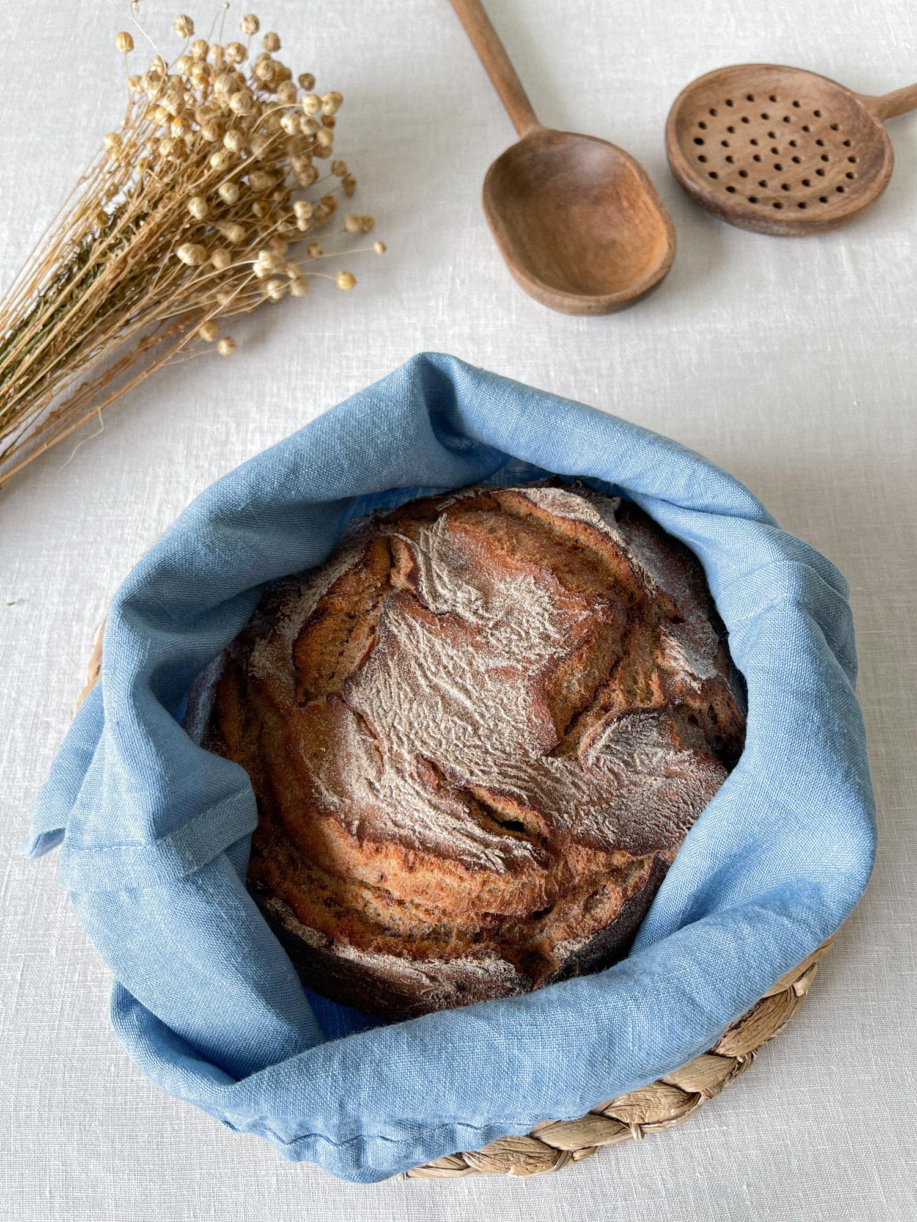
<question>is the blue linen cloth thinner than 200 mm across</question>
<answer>No.</answer>
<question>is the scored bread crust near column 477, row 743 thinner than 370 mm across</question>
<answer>Yes.</answer>
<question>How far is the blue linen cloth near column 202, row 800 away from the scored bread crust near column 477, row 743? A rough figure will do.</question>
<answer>102 mm.</answer>
